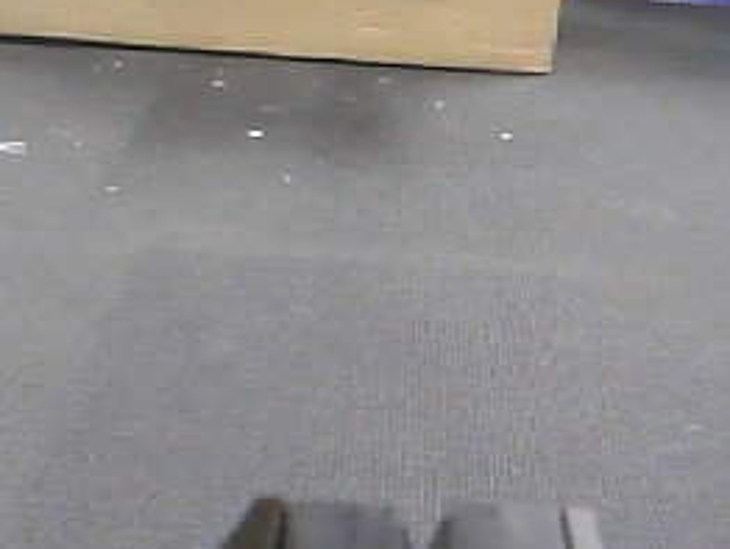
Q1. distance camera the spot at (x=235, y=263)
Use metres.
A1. 0.572 metres

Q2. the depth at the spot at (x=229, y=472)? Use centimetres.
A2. 41.0 centimetres

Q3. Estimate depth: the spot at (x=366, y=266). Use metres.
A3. 0.582 metres

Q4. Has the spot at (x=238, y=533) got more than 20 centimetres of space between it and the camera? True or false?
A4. False

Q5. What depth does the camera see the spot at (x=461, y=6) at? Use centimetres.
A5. 92.7 centimetres

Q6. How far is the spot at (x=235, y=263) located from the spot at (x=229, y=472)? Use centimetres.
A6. 17.4 centimetres

